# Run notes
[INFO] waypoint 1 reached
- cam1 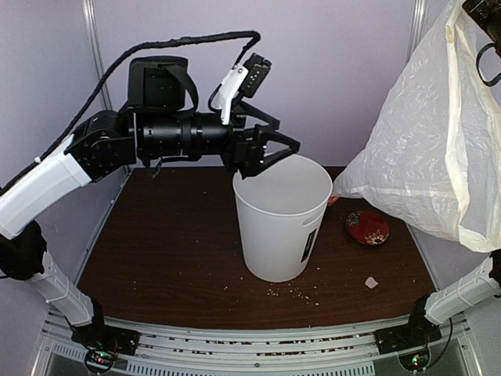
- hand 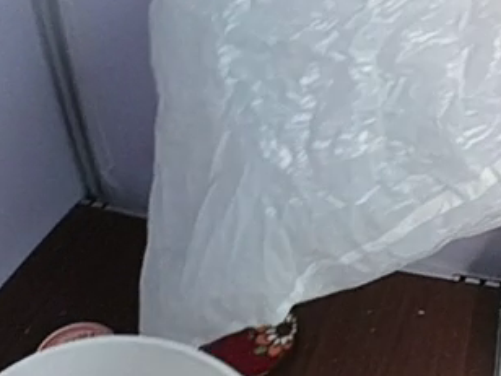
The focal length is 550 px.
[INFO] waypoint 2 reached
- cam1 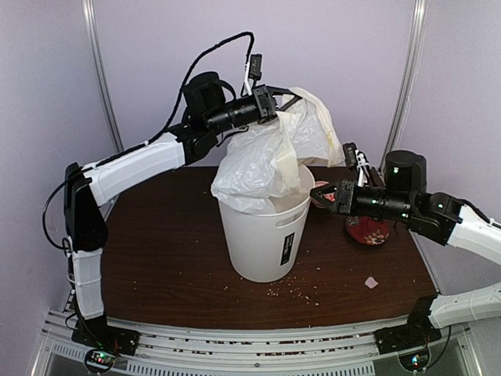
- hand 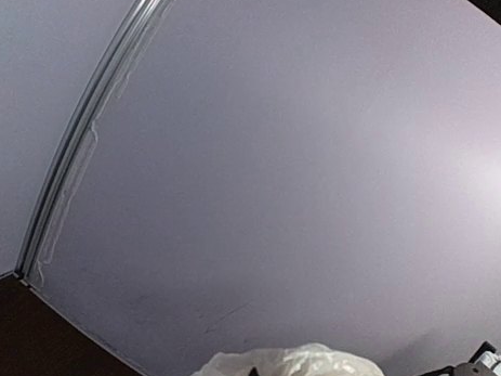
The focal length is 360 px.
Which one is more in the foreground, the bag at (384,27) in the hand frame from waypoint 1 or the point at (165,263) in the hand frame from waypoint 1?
bag at (384,27) in the hand frame from waypoint 1
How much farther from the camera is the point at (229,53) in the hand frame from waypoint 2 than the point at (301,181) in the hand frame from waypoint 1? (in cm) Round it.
31
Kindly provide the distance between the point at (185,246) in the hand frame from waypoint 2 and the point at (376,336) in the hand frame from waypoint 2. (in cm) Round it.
39
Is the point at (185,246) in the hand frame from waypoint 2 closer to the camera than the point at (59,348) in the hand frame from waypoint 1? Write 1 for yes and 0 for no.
0
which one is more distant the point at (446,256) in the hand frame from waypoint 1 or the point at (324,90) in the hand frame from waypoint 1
point at (446,256) in the hand frame from waypoint 1
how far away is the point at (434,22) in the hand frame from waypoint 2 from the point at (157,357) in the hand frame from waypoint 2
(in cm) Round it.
84
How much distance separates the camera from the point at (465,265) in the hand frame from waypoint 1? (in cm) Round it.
73
